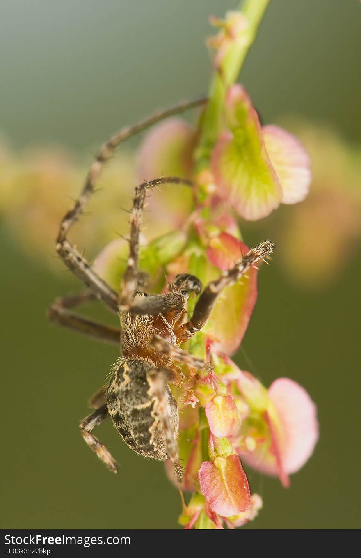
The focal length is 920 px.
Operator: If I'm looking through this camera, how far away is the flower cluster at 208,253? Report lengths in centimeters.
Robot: around 4.2 centimeters
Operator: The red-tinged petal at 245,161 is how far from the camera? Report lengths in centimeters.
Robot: around 4.1 centimeters
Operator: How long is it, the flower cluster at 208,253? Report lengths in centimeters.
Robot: around 1.9 centimeters
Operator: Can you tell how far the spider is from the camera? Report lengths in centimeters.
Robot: around 4.6 centimeters
